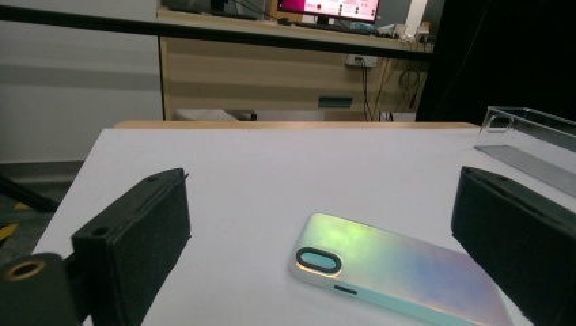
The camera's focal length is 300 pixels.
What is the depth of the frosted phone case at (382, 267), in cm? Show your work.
Physical size ≈ 15.2 cm
Edges: (297, 241), (502, 305)
Apparent size = √((502 - 297)² + (305 - 241)²) = 215 px
Depth = focal length · physical size / apparent size = 300 · 15.2 / 215 = 21.2 cm
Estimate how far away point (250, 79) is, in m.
1.477
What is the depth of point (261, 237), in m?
0.244
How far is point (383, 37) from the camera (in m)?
1.672
